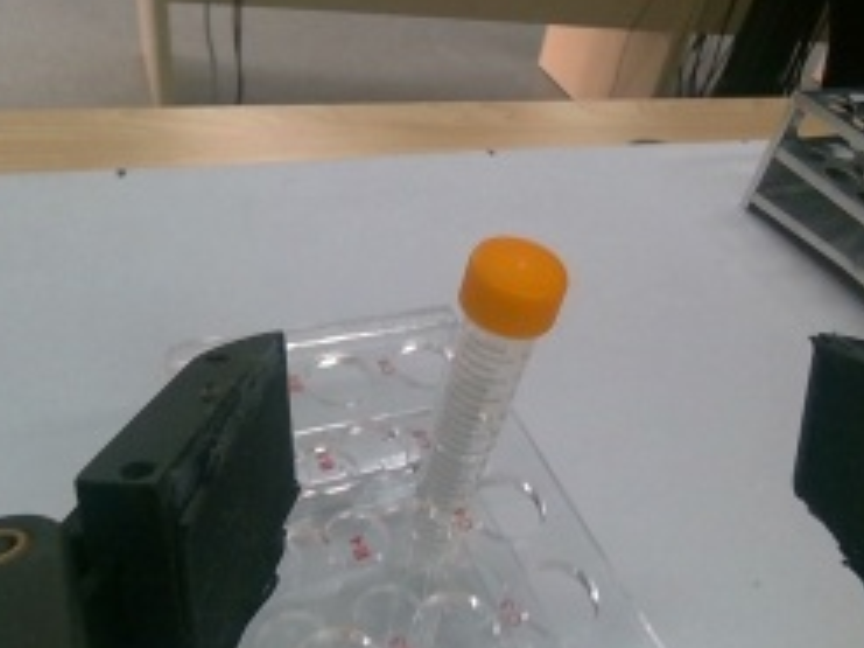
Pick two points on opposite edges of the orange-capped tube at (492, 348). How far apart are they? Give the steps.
True span ~ 6.8 cm
Edge pixels: (429, 541), (528, 242)
Span in pixels = sqrt((528 - 429)**2 + (541 - 242)**2) = 315 px
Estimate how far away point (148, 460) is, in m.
0.068
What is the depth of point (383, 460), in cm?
17.7
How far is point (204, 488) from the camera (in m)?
0.071
